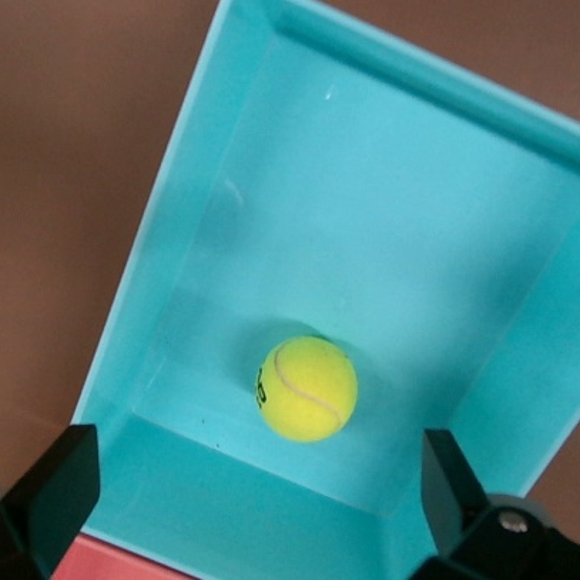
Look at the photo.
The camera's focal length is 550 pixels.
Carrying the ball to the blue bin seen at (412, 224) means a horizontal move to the right in the frame.
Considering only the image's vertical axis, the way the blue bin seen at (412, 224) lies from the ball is up.
